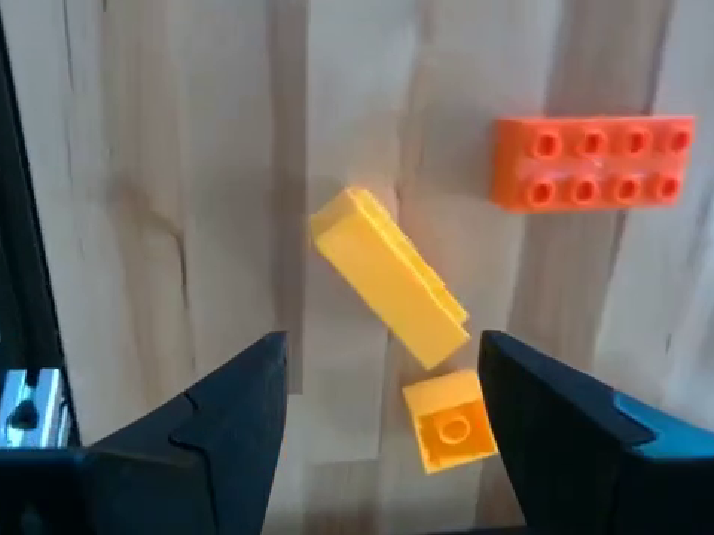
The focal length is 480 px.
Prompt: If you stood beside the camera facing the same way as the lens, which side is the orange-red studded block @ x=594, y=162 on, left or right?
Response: Right

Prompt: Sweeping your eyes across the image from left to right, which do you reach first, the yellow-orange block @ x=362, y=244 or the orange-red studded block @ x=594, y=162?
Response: The yellow-orange block

